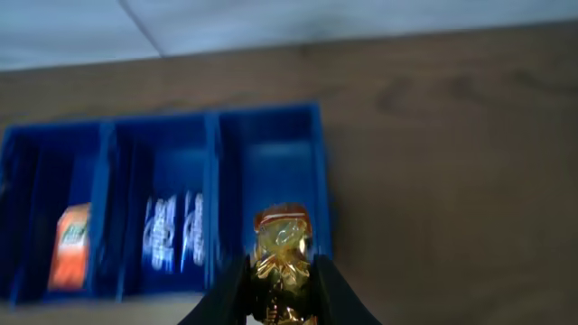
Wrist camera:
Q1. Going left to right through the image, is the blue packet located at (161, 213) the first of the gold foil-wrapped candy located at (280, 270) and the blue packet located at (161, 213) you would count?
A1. yes

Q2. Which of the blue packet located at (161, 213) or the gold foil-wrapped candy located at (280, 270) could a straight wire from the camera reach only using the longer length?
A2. the blue packet

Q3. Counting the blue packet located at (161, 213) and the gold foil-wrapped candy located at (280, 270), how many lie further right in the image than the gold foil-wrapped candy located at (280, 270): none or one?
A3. none

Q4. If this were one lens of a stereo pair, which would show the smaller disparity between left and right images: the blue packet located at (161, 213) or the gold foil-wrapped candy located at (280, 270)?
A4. the blue packet

